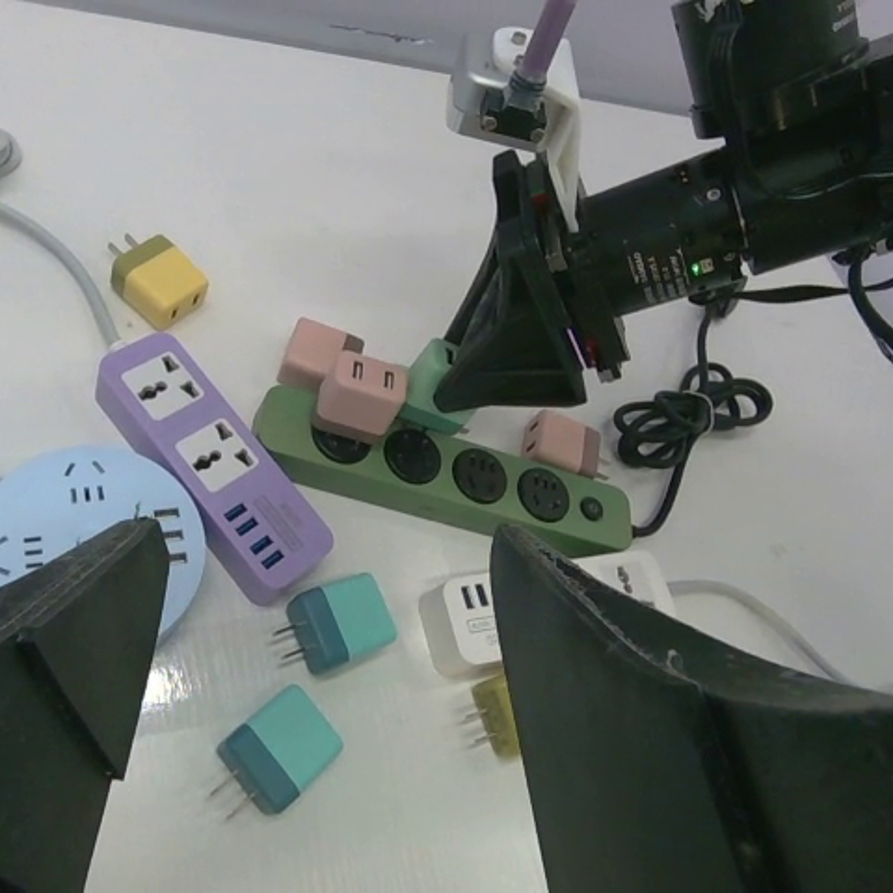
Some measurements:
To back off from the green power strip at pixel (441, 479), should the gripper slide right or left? left
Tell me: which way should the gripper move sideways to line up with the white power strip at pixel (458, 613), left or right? right
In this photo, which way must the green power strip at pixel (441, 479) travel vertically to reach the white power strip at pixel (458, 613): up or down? down
